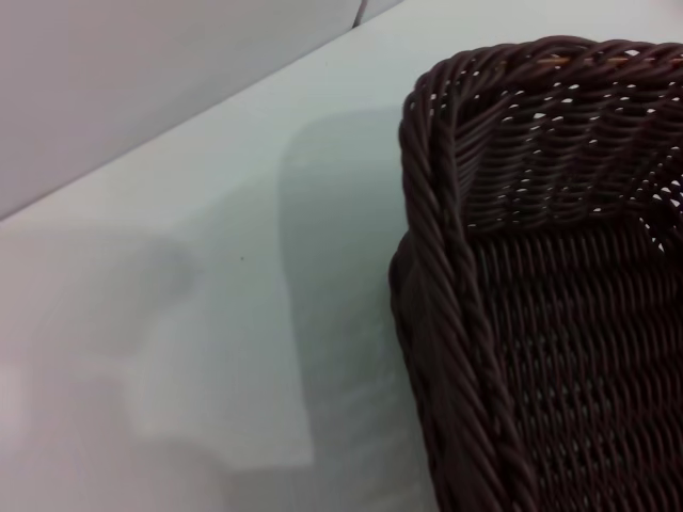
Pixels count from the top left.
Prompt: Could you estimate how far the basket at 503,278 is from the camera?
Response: around 29.5 cm

